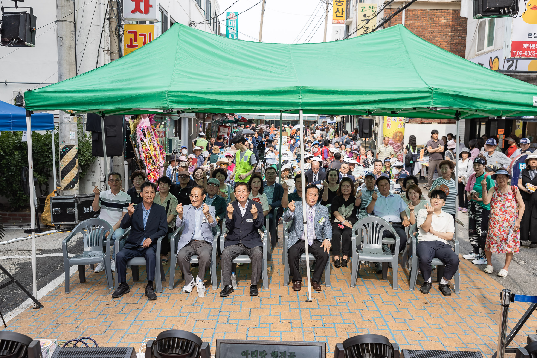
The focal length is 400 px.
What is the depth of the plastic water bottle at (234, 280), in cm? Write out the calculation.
Opposite edges: (233, 271), (234, 289)
Real size ~ 24.4 cm
Size in the image = sqrt((234 - 233)**2 + (289 - 271)**2) = 18 px
Distance = focal length * real size / size in the image = 400 * 24.4 / 18 = 542.2 cm
